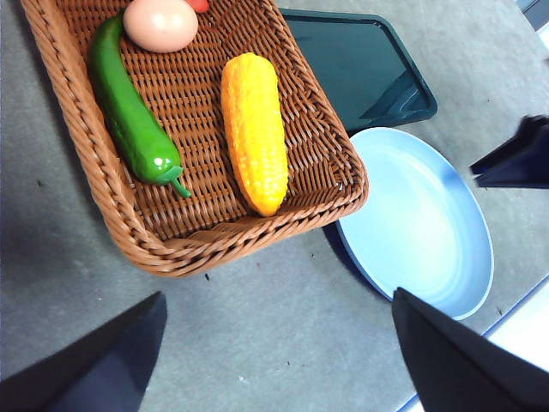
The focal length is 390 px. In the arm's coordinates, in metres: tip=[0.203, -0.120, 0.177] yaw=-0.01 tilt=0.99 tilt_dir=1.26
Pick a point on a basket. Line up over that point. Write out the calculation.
Basket: pixel (104, 164)
Where the gripper would land: (177, 378)
Gap right in the picture ≈ -0.069 m
Gap up in the picture ≈ 0.094 m
Picture right, in the arm's axes = (cos(yaw), sin(yaw)) = (cos(-0.01), sin(-0.01)) = (1.000, -0.010)
Picture up, in the arm's axes = (-sin(yaw), cos(yaw)) = (0.010, 1.000)
Move = gap right × picture right + gap up × picture up = -0.069 × (1.000, -0.010) + 0.094 × (0.010, 1.000) = (-0.068, 0.095) m
Target = tip + move = (0.203, -0.120) + (-0.068, 0.095) = (0.135, -0.025) m
Distance to move = √((-0.068)² + 0.095²) = 0.117 m
Already lined up (within 0.02 m)? 0.117 ≥ 0.02, so no
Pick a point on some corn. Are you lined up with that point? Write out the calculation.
Corn: pixel (255, 129)
Where the gripper would land: (177, 378)
Gap right in the picture ≈ 0.020 m
Gap up in the picture ≈ 0.162 m
Picture right, in the arm's axes = (cos(yaw), sin(yaw)) = (cos(-0.01), sin(-0.01)) = (1.000, -0.010)
Picture up, in the arm's axes = (-sin(yaw), cos(yaw)) = (0.010, 1.000)
Move = gap right × picture right + gap up × picture up = 0.020 × (1.000, -0.010) + 0.162 × (0.010, 1.000) = (0.022, 0.162) m
Target = tip + move = (0.203, -0.120) + (0.022, 0.162) = (0.225, 0.042) m
Distance to move = √(0.022² + 0.162²) = 0.163 m
Lined up (within 0.02 m)? 0.163 ≥ 0.02, so no
